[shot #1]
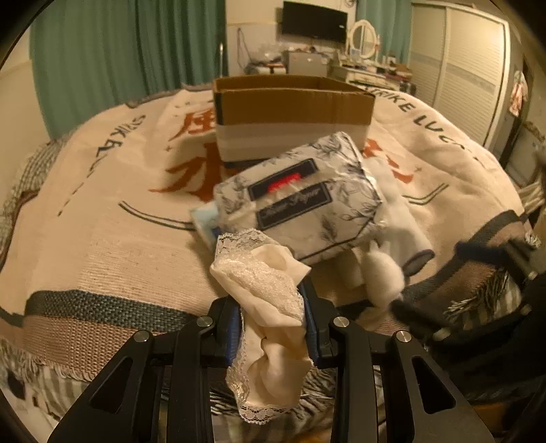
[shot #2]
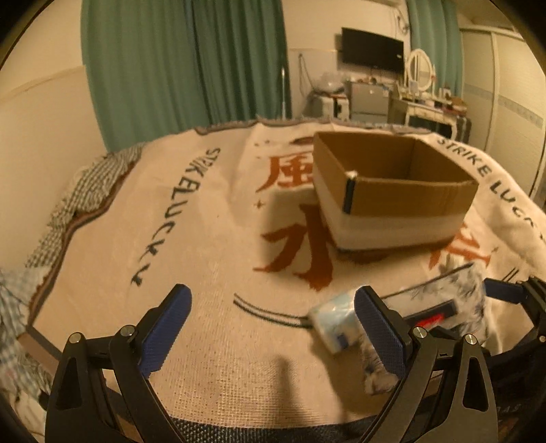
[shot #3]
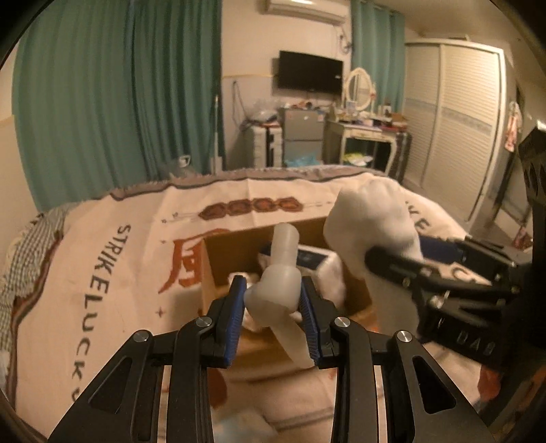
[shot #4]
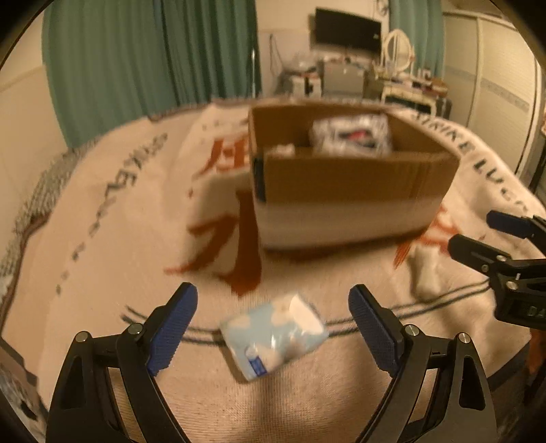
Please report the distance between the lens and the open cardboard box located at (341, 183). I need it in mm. 142
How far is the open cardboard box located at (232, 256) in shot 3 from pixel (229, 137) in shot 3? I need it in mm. 1976
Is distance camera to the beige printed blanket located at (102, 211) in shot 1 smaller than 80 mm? no
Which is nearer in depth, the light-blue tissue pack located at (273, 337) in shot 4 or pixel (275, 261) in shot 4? light-blue tissue pack located at (273, 337) in shot 4
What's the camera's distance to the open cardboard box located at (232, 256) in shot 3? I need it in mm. 324
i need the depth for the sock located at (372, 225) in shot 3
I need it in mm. 122
